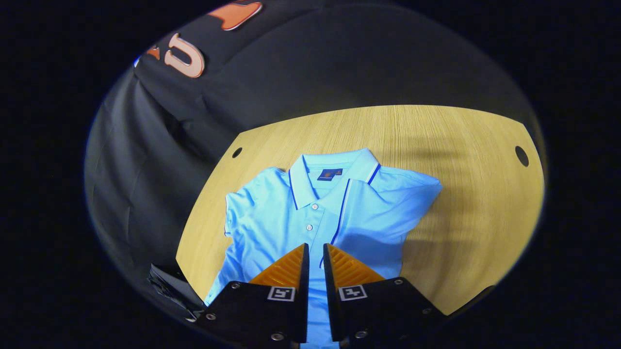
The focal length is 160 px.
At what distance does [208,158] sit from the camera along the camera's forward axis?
70.1 cm

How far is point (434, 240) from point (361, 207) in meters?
0.109

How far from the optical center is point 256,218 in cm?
27.2

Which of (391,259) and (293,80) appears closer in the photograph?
(391,259)

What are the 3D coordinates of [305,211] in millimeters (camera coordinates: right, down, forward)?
(-9, 58, 236)

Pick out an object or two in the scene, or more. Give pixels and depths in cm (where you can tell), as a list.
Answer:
- shirt (310, 213): 22.7 cm
- table (476, 194)

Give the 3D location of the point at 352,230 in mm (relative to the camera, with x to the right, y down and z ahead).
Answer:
(50, 72, 175)

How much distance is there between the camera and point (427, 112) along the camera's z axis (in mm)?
215

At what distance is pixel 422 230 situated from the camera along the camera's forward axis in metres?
0.139

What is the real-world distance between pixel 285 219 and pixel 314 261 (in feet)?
0.316

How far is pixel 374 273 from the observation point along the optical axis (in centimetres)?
8.2

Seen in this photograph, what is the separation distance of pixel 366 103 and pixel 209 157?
2.580 feet

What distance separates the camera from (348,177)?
0.702 ft

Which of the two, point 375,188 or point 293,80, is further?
point 293,80

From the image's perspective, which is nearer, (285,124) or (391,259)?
(391,259)

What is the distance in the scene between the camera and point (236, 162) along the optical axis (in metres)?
0.474

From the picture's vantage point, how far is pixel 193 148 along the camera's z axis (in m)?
0.628

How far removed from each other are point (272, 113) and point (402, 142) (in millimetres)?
388
